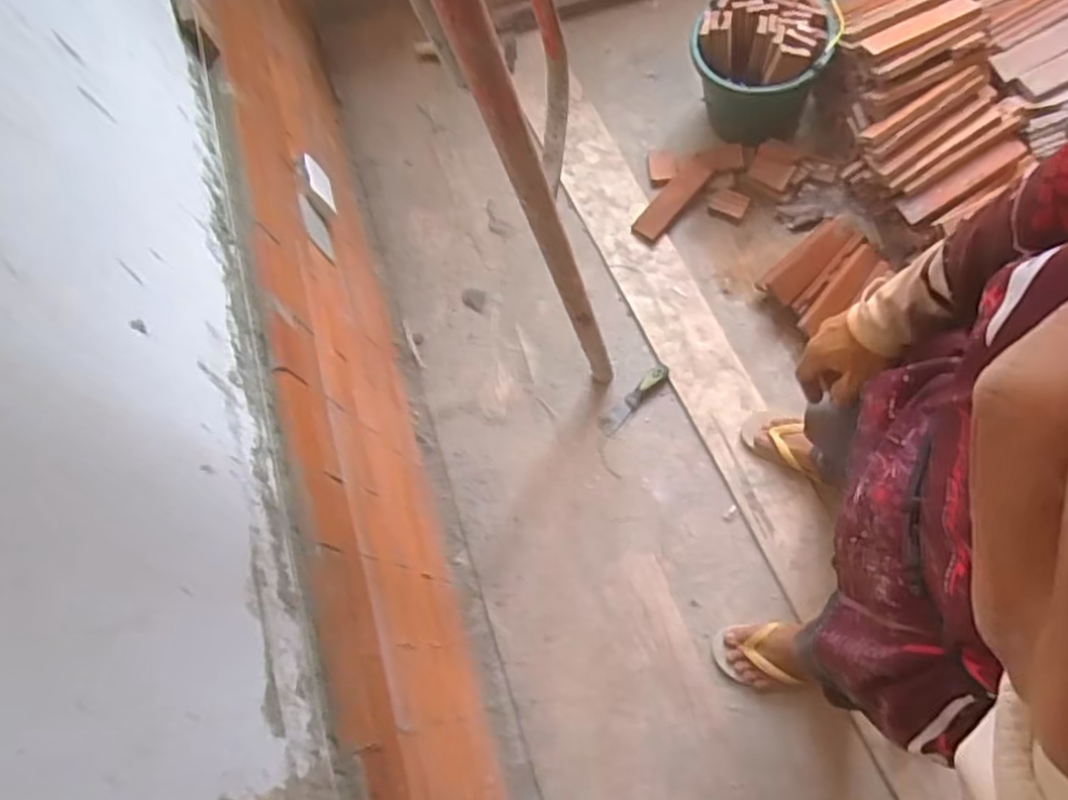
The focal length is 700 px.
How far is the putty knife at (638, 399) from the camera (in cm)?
142.5
